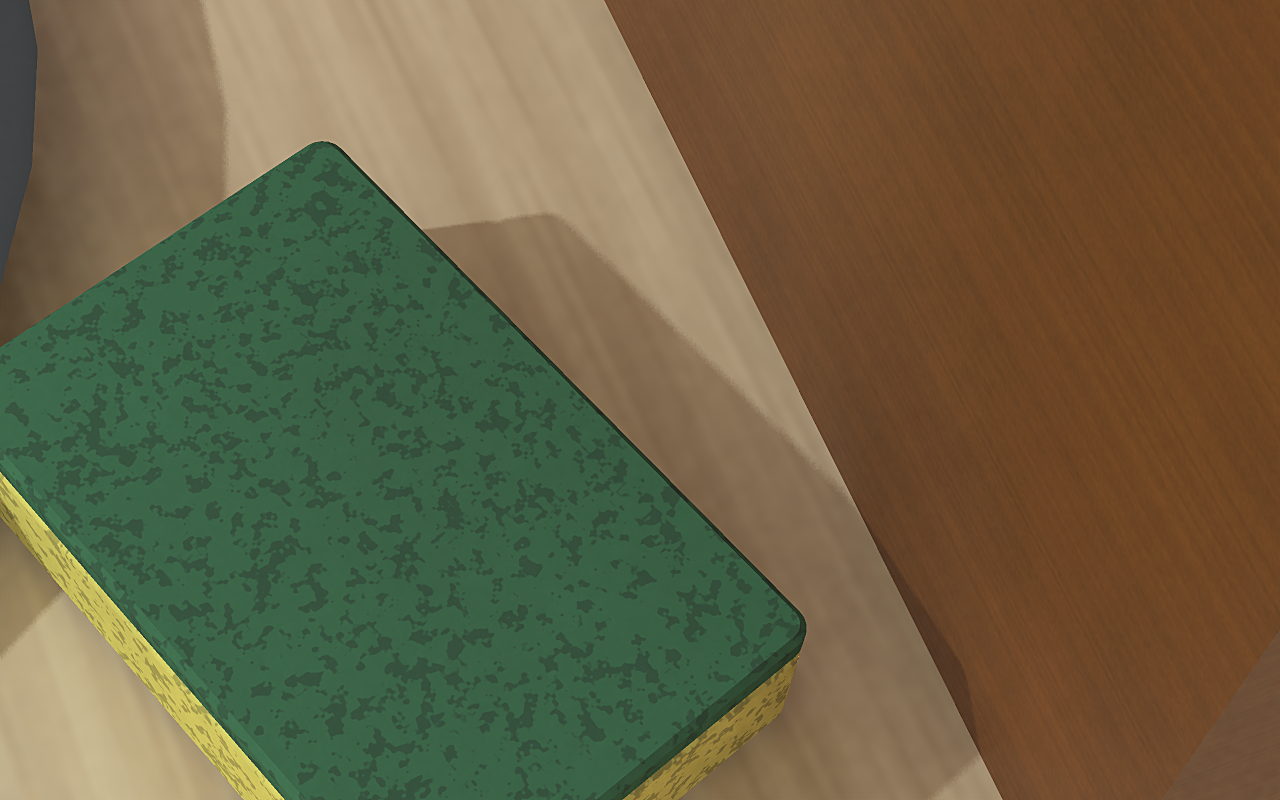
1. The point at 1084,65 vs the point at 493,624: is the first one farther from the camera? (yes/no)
No
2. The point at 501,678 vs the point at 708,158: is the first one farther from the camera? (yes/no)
No
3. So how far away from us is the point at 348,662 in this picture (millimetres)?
Roughly 334 millimeters
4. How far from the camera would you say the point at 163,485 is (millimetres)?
Roughly 345 millimeters
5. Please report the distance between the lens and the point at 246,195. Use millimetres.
Roughly 369 millimeters
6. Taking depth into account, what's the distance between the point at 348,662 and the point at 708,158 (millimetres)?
Roughly 108 millimeters
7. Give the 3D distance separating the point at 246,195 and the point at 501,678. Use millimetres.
Roughly 83 millimeters
